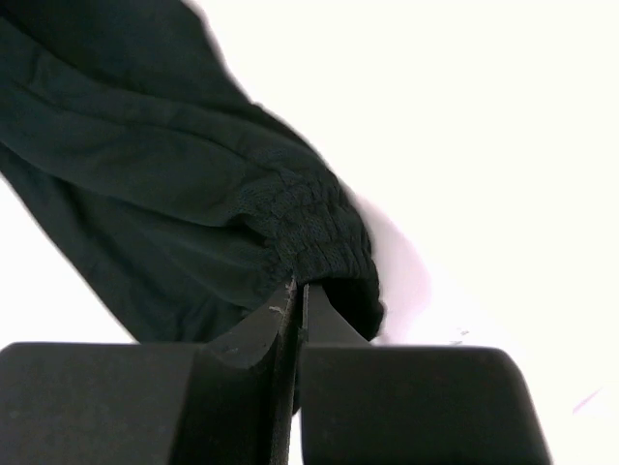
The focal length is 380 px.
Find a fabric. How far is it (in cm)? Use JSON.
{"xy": [181, 198], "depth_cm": 25.3}
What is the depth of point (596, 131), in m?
0.27
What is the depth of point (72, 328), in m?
0.35
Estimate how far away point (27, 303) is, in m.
0.36
